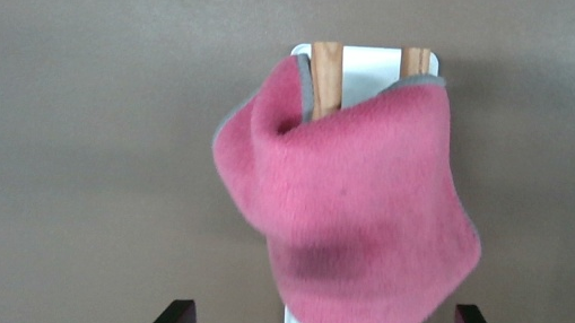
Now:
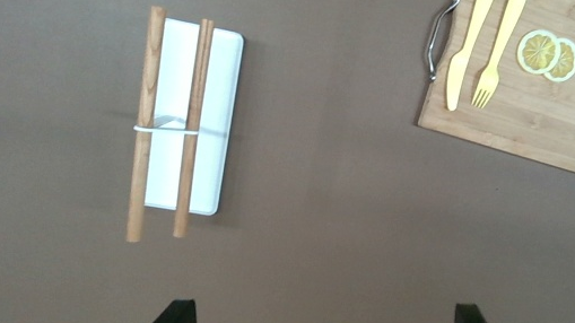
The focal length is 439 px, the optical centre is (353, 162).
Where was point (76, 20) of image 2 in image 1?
[164, 69]
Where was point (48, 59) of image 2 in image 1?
[132, 136]
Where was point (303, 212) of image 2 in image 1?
out of view
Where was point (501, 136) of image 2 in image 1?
out of view
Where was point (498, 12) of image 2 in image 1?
out of view
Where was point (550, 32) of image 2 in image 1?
out of view
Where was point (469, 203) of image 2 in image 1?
out of view
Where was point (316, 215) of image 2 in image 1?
out of view
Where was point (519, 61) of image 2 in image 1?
out of view
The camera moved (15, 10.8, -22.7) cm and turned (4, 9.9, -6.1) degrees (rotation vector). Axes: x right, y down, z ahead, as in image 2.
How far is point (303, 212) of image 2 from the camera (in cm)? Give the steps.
Match in image 1: out of view, so can't triangulate
Depth by eye ≈ 60.4 cm
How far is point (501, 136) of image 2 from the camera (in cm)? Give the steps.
Match in image 1: out of view, so can't triangulate
Depth by eye ≈ 61.4 cm
